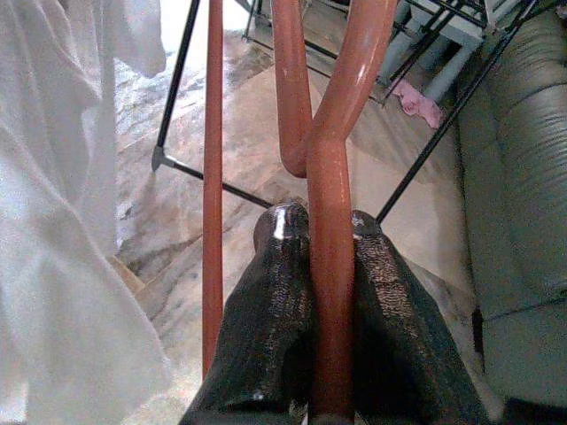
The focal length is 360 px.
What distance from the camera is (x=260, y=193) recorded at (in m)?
0.944

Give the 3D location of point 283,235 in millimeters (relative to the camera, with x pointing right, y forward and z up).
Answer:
(0, 74, -6)

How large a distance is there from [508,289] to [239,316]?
919 mm

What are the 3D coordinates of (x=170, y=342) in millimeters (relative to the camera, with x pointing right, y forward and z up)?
(-220, 694, -258)

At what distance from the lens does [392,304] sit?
6.0 centimetres

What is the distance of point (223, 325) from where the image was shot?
63 mm

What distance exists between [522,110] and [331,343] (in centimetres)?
104.0

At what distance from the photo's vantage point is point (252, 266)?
7.0 cm

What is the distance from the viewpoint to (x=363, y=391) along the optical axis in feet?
0.203

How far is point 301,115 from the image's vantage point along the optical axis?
0.290 ft

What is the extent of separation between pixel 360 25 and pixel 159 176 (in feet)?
2.822

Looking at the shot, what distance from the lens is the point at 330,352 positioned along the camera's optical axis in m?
0.064

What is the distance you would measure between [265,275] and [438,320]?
31mm

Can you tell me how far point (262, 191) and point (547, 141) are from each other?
677 millimetres

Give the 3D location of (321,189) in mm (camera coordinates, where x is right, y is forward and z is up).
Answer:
(7, 68, 4)

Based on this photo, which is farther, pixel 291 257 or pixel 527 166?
pixel 527 166

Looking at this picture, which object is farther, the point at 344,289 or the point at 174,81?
the point at 174,81

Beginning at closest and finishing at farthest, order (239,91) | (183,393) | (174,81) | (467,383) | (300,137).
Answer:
(467,383) → (300,137) → (183,393) → (174,81) → (239,91)

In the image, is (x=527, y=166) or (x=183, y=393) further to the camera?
(x=527, y=166)

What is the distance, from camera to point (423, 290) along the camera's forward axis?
0.065 metres

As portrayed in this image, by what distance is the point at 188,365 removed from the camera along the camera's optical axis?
684 millimetres

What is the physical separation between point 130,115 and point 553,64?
3.624 ft

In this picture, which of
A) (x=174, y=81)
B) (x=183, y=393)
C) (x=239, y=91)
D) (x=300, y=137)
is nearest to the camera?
(x=300, y=137)
